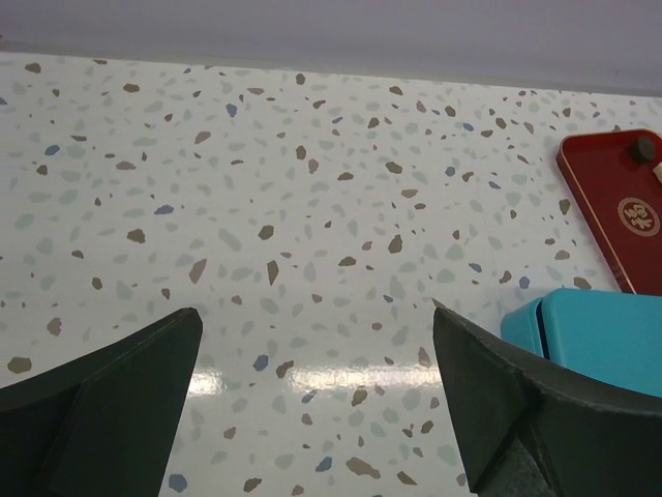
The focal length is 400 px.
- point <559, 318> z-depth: 13.8 in
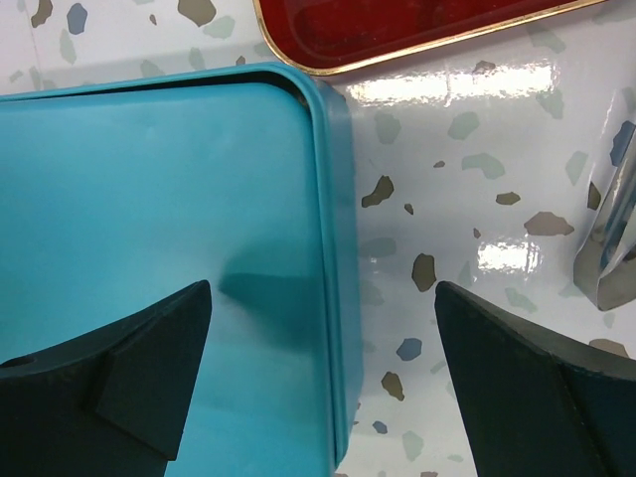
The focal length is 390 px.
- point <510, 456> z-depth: 3.5 in
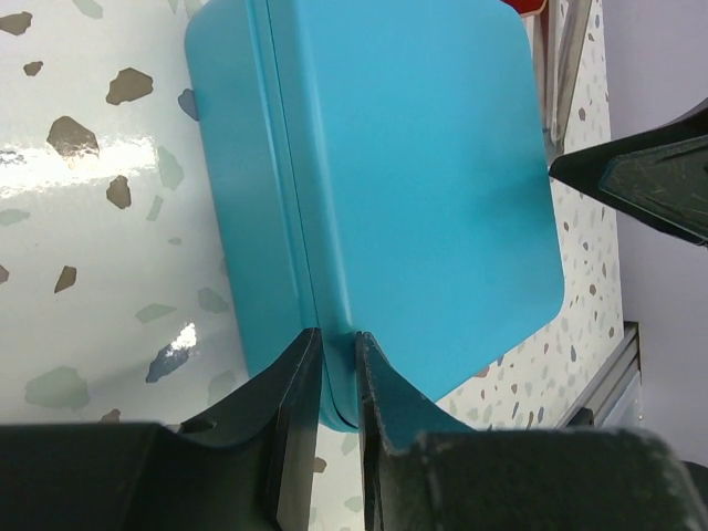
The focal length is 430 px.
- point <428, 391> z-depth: 6.8 in
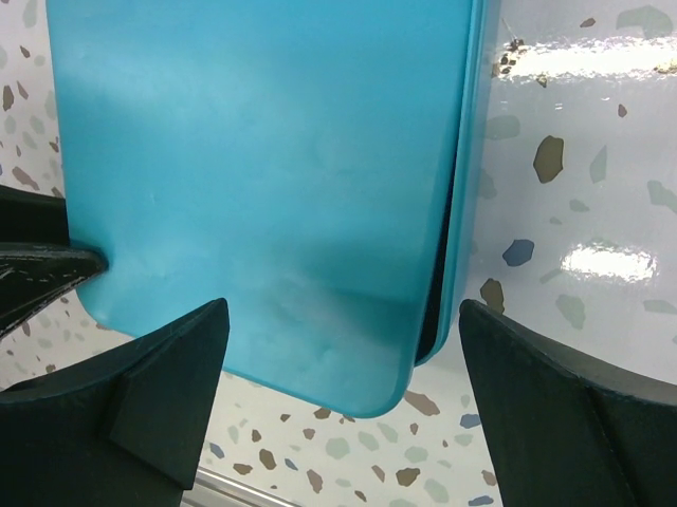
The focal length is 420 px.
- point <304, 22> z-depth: 5.7 in
